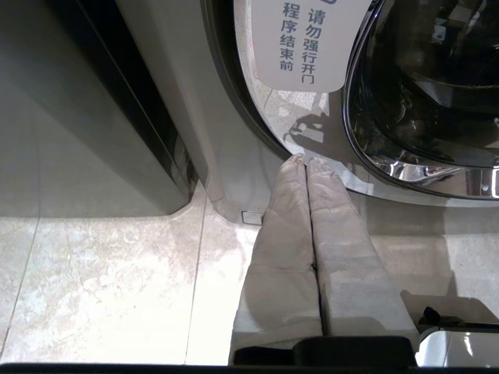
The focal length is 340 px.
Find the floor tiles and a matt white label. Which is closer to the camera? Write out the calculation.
Floor tiles: at (97, 280), depth: about 67.3 cm
Matt white label: at (300, 46), depth: about 17.4 cm
Comparison: 17.4 < 67.3
Closer to the camera: matt white label
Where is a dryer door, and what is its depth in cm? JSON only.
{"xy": [461, 103], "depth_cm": 25.1}
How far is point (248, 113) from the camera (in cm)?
25.4
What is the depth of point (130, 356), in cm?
64.0
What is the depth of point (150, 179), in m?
0.517
